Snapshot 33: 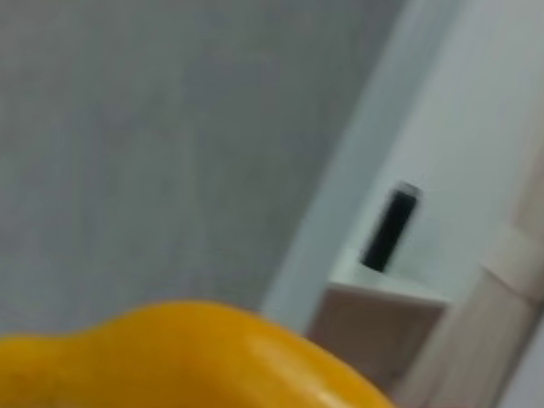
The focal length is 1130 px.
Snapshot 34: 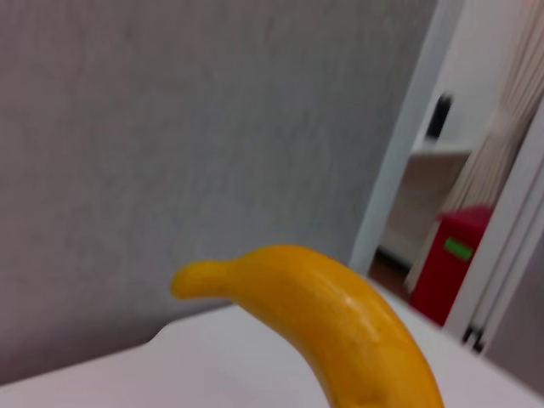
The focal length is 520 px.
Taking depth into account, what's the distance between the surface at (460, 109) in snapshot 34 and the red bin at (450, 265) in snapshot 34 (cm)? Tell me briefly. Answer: approx 118.6 cm
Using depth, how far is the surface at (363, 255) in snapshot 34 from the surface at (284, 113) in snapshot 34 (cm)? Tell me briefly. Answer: Roughly 39.8 cm.
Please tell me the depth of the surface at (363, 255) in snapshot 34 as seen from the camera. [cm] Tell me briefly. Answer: Somewhere near 93.7 cm.
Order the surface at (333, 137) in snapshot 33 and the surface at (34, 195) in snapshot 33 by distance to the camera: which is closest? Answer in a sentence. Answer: The surface at (34, 195) in snapshot 33 is closer.
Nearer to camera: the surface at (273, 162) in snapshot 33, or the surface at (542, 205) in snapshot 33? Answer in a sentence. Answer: I'd say the surface at (273, 162) in snapshot 33.
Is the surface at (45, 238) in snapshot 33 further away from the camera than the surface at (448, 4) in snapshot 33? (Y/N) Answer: N
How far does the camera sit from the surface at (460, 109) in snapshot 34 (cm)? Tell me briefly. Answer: Depth: 297.1 cm.
